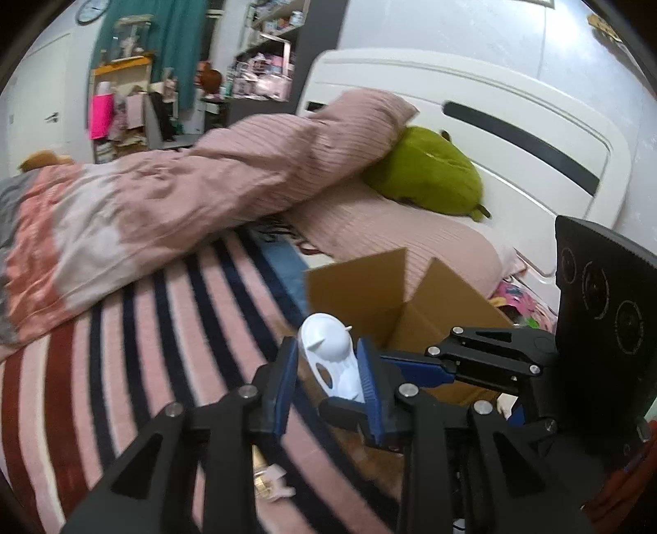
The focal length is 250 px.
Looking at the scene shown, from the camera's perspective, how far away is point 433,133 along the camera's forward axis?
0.575m

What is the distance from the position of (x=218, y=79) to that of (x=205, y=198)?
2020mm

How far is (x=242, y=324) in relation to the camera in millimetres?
367

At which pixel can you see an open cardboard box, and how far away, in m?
(370, 288), 0.267 m

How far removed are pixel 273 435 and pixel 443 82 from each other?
0.950 meters

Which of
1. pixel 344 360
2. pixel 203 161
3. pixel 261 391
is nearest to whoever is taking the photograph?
pixel 261 391

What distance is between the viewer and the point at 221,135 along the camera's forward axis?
1.475 feet

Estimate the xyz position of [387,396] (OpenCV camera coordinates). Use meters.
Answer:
(0.020, 0.039, 0.074)

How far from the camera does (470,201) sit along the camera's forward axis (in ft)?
1.771

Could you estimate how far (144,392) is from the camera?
0.789 ft

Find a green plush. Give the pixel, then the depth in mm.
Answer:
(431, 173), 539 mm

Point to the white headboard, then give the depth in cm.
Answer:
[513, 123], 45.3 cm

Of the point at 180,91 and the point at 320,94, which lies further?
the point at 180,91

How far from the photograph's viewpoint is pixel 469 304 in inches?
9.24

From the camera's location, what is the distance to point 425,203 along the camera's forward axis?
0.595 meters

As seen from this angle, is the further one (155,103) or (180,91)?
(180,91)

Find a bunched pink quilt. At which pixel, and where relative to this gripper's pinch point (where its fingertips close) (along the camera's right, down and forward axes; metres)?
[205,181], offset (-0.219, -0.210, 0.265)

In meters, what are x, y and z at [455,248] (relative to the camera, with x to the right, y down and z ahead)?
(0.250, -0.057, 0.444)

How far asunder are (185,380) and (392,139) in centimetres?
65.5

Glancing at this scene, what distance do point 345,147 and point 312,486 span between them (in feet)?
1.926

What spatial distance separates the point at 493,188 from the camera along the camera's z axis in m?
0.563
